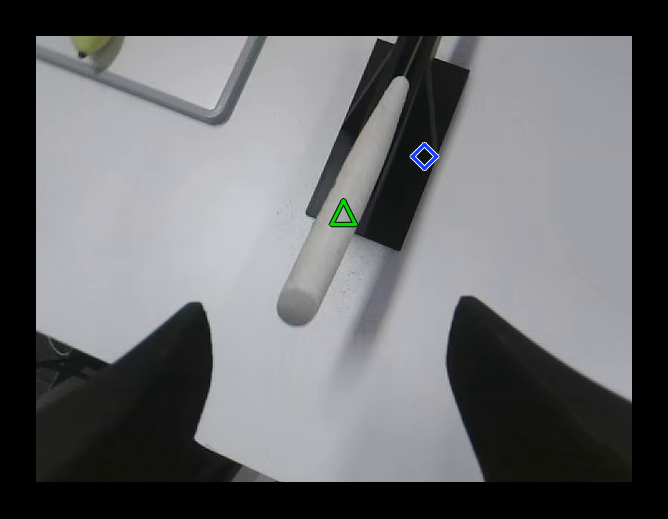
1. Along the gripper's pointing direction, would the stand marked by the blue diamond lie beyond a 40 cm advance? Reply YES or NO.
NO
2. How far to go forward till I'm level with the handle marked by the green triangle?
9.1 cm
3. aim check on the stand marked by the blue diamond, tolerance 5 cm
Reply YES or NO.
NO
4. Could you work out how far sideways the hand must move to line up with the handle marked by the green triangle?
0.7 cm right
